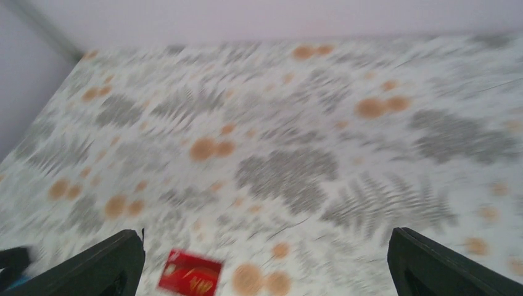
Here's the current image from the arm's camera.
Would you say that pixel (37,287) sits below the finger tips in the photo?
yes
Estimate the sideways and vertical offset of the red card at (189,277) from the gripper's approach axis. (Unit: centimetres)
left: 10.4 centimetres / down: 23.2 centimetres
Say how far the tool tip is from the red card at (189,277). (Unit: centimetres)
about 30.5 centimetres
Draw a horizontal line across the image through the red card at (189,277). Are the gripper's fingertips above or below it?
above
